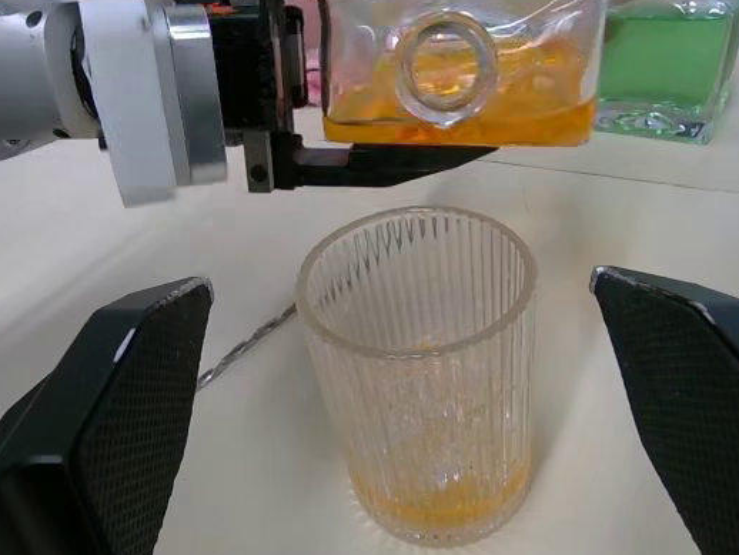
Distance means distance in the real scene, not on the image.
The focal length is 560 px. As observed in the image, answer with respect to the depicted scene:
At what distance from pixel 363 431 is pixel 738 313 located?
0.12 m

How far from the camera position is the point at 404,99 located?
0.548 ft

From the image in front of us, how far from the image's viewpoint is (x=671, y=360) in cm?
8.1

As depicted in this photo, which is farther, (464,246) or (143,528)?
(464,246)

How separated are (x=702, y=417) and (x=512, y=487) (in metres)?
0.13

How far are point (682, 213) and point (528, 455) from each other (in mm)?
194

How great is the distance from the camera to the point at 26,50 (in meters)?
0.16

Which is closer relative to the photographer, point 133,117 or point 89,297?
point 133,117

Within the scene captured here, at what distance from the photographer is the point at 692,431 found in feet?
0.25

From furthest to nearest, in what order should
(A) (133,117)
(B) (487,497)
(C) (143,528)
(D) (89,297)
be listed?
(D) (89,297)
(B) (487,497)
(A) (133,117)
(C) (143,528)

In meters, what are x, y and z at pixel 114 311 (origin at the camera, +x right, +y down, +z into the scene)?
(-0.035, 0.005, 0.076)

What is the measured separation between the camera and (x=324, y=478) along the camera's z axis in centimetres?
22.5

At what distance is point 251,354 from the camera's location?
0.28 meters

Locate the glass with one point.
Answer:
[415, 365]

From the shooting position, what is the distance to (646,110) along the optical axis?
0.37 metres

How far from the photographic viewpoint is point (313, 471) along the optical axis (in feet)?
0.75

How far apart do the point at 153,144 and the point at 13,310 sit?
25.5 centimetres

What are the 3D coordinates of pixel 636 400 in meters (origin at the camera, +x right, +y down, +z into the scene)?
(0.043, 0.020, 0.093)
